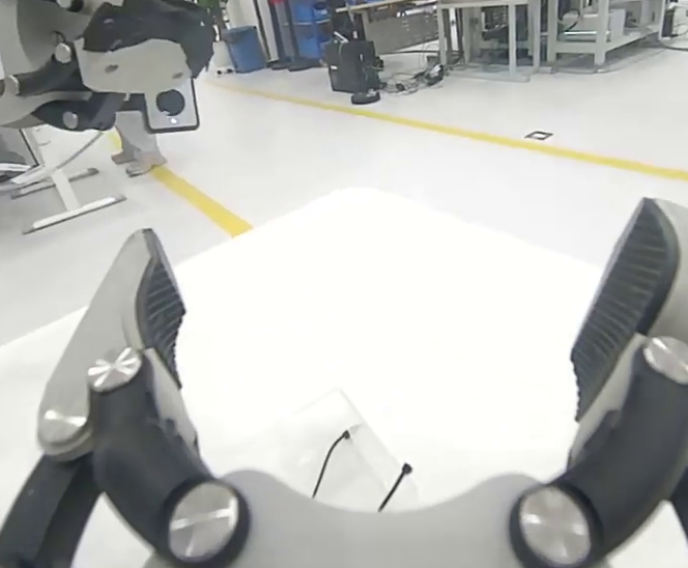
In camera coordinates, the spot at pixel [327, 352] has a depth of 1.4ft.
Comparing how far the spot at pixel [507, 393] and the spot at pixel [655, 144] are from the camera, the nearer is the spot at pixel [507, 393].
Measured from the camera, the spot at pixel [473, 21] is 12.4ft away.
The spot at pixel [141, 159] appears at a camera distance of 9.7ft.
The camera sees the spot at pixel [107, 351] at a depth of 0.3ft.
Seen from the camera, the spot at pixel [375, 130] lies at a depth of 9.9ft.
